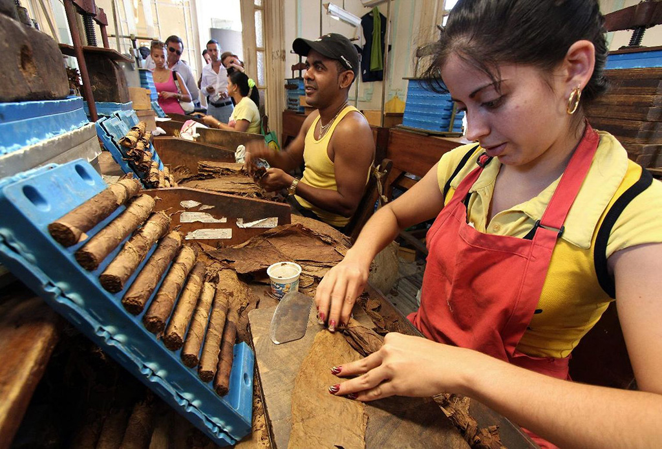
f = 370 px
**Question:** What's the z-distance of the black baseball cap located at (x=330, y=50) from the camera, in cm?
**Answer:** 142.1 cm from the camera.

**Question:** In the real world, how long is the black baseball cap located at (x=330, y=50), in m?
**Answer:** It comes to about 0.258 m.

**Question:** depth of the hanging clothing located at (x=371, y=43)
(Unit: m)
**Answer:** Close to 3.416 m.

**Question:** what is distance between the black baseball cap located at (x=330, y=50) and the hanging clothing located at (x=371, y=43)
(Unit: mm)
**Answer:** The distance is about 2263 mm.

